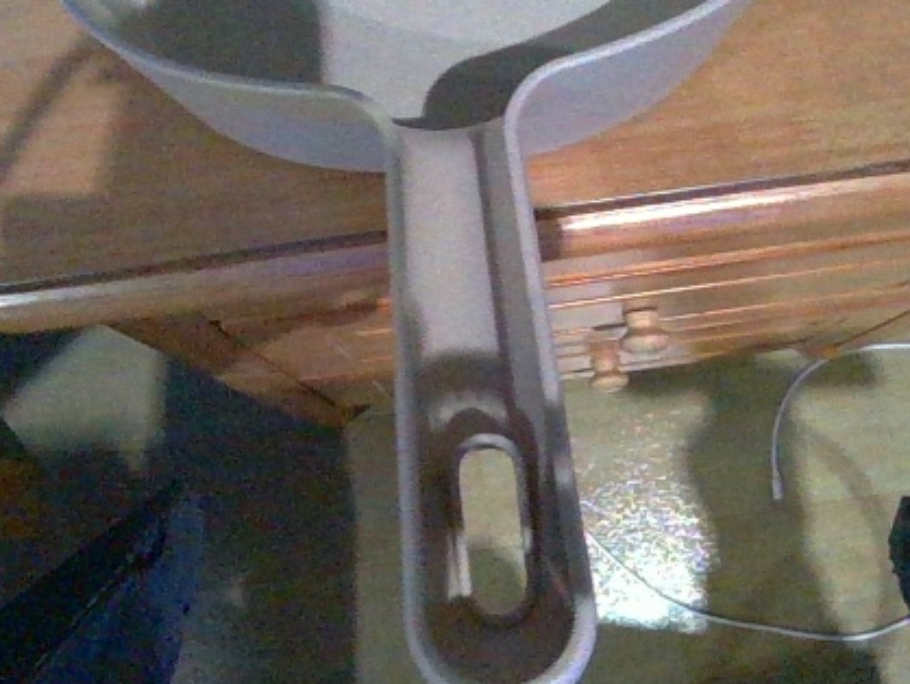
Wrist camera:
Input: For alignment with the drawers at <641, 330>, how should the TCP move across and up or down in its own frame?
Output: 3.0 inches to the right, then 5.5 inches down
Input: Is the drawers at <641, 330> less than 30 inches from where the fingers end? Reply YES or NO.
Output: YES
